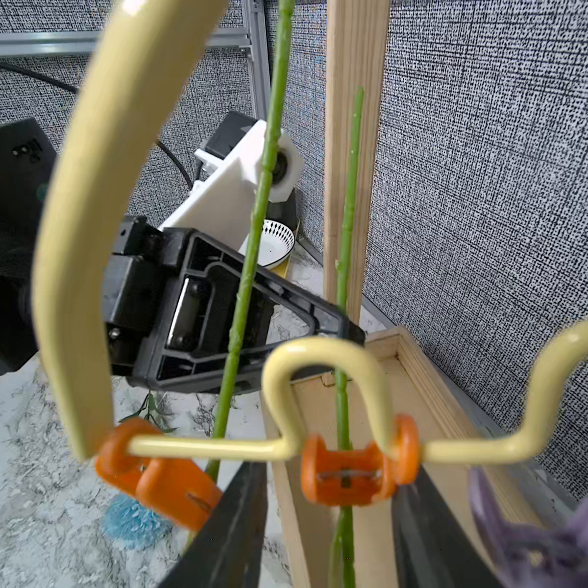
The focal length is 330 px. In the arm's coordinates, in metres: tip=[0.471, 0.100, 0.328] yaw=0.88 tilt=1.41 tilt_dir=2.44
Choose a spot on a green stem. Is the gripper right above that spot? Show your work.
Green stem: at (245, 282)
Spot straight below the gripper: (329, 474)
Error right in the picture ≈ -0.035 m
Error up in the picture ≈ 0.064 m
Picture right, in the arm's axes = (cos(yaw), sin(yaw)) = (cos(0.88), sin(0.88)) = (0.637, 0.771)
Picture up, in the arm's axes = (-sin(yaw), cos(yaw)) = (-0.771, 0.637)
Move = error right × picture right + error up × picture up = -0.035 × (0.637, 0.771) + 0.064 × (-0.771, 0.637) = (-0.072, 0.014) m
New position = tip + move = (0.471, 0.100) + (-0.072, 0.014) = (0.399, 0.114) m
Length of the move = √((-0.072)² + 0.014²) = 0.073 m
Lined up (within 0.02 m)? 0.073 ≥ 0.02, so no
